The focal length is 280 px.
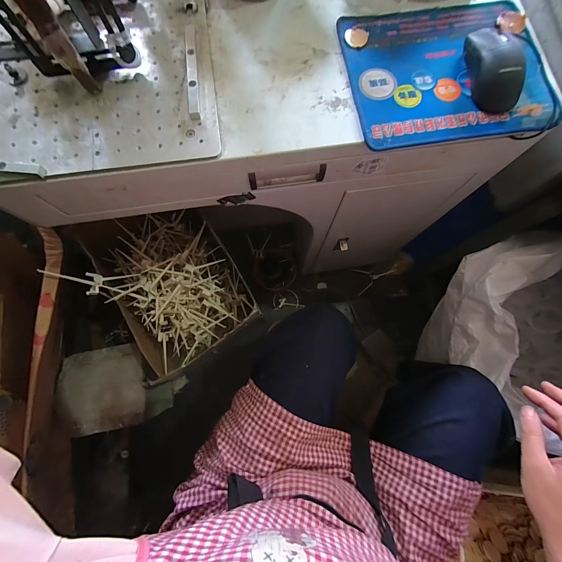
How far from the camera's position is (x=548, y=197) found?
0.495 meters

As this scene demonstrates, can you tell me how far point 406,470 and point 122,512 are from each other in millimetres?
838

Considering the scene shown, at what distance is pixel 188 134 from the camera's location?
345 mm

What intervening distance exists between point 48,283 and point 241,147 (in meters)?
0.474

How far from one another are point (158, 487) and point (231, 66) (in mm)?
1025

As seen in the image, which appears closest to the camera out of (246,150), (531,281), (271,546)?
(271,546)

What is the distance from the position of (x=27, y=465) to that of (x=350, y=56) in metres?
0.798

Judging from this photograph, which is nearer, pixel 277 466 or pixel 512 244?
pixel 277 466

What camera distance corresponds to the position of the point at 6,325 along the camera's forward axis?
0.553 meters

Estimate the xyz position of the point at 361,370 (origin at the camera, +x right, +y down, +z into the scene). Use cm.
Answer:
(24.7, 27.7, 86.1)

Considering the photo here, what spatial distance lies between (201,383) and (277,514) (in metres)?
0.593

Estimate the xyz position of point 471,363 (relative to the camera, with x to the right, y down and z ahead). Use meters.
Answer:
(0.390, 0.168, 0.572)

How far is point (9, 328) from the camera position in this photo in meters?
0.557

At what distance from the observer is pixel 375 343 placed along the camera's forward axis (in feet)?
2.839

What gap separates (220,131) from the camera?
0.350 m

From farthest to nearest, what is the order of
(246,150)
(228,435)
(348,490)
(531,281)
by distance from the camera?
(531,281)
(228,435)
(348,490)
(246,150)

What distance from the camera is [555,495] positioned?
0.941ft

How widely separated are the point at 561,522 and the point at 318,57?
0.601 metres

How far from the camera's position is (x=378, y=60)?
0.375 metres

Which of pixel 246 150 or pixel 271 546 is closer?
pixel 271 546

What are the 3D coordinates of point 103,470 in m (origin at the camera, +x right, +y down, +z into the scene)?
(-0.524, 0.559, 0.822)

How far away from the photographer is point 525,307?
0.648 metres

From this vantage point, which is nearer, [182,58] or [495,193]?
[182,58]
